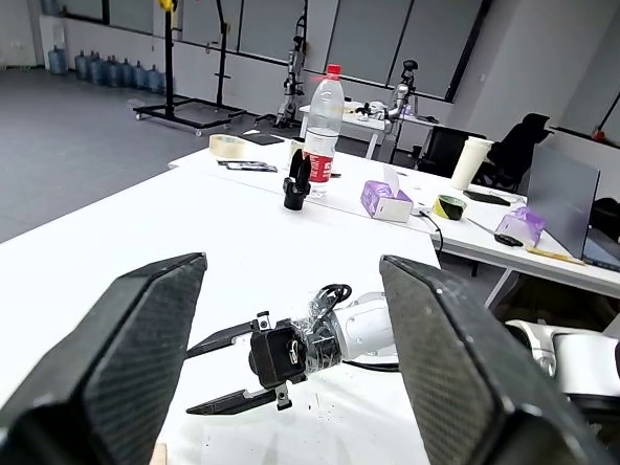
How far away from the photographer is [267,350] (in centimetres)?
26.0

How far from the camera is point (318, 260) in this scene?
591 mm

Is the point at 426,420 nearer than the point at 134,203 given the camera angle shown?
Yes

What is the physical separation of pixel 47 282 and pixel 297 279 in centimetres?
33.4

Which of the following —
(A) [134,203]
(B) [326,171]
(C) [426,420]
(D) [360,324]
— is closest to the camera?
(C) [426,420]

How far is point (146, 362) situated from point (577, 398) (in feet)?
1.064

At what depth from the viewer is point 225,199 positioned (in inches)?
27.98

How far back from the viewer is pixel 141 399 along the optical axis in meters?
0.060

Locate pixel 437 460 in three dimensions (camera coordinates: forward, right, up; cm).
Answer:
(6.3, 2.6, -4.6)

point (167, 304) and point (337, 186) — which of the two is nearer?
point (167, 304)

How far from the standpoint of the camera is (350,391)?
13.92 inches

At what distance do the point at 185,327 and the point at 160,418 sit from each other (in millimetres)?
22

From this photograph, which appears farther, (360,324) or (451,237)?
(451,237)

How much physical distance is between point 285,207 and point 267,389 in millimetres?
524

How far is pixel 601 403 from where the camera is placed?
0.242m

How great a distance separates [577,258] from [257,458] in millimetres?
1026

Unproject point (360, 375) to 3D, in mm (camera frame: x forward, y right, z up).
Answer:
(376, 61, -173)

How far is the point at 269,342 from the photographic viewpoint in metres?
0.261

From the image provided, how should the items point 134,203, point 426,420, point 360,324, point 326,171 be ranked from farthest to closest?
point 326,171
point 134,203
point 360,324
point 426,420

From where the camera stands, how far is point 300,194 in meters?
0.722

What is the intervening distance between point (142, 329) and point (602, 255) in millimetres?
1265

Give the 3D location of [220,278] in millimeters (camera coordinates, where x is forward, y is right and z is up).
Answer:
(474, -136, -69)

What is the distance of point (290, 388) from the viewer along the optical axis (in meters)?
0.337
